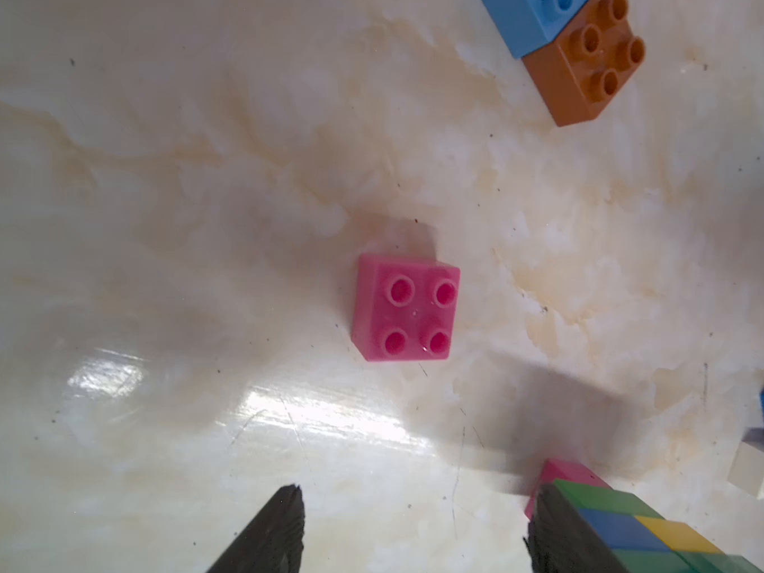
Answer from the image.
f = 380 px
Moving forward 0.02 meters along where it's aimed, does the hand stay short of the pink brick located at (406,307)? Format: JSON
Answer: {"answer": true}
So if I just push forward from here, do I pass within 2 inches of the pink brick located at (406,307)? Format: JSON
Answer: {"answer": true}
